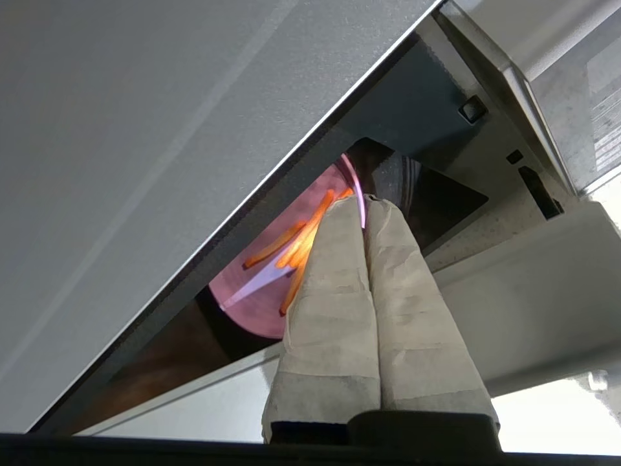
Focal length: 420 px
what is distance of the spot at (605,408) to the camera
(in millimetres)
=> About 306 millimetres.
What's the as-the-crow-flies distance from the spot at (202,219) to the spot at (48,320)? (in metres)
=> It comes to 0.134 metres.
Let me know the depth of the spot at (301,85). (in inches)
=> Somewhere near 4.9 inches.
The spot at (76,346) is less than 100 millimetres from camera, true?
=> Nope.
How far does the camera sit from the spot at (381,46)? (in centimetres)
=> Its depth is about 10.9 centimetres.
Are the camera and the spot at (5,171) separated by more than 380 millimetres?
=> Nope.
